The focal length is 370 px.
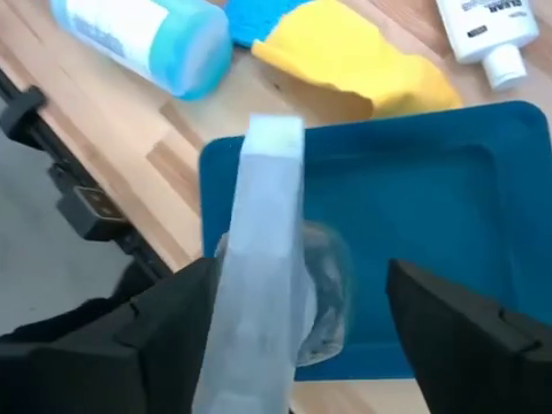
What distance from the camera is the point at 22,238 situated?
1.32m

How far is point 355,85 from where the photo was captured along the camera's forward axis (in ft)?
0.98

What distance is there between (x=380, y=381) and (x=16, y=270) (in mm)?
1421

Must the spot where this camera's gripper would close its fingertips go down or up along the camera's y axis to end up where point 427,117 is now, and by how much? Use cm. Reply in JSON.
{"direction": "up", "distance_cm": 8.5}

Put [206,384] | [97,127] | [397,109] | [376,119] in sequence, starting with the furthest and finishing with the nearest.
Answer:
1. [97,127]
2. [397,109]
3. [376,119]
4. [206,384]

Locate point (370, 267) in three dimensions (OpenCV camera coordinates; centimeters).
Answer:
(8.4, 5.3, 33.2)

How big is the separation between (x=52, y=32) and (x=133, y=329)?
18.91 inches

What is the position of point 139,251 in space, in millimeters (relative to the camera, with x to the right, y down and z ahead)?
(-136, 44, 368)

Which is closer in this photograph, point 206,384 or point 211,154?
point 206,384

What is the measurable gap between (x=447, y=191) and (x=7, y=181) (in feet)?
5.10

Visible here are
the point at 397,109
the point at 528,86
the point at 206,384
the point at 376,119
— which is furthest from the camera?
the point at 528,86

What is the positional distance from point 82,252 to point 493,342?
1406 mm

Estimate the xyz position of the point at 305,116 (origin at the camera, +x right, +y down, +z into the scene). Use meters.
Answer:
(0.028, -0.086, 0.359)

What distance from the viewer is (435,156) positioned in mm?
336

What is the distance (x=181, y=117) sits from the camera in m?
0.38

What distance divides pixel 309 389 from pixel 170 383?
0.947 ft

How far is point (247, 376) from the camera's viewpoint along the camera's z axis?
10.3 cm

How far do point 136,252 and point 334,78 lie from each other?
0.25 meters

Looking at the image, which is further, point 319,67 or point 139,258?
point 139,258

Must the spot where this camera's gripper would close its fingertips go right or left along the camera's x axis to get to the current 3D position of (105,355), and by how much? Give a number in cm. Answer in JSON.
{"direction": "left", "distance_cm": 3.0}

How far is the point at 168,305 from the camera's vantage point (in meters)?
0.07

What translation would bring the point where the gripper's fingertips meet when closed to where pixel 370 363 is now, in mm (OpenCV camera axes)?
(67, 106, 188)

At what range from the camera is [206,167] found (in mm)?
300

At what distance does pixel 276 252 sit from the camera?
11.4cm

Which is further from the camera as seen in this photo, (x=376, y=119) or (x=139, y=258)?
(x=139, y=258)

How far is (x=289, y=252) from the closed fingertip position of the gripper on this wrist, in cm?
0.8

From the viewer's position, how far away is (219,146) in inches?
11.99
